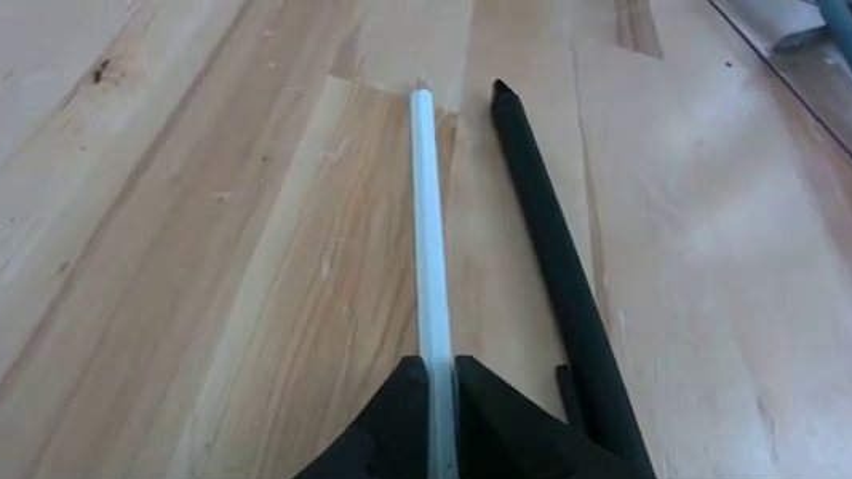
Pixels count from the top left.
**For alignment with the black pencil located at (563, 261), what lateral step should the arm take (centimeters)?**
2.2 right

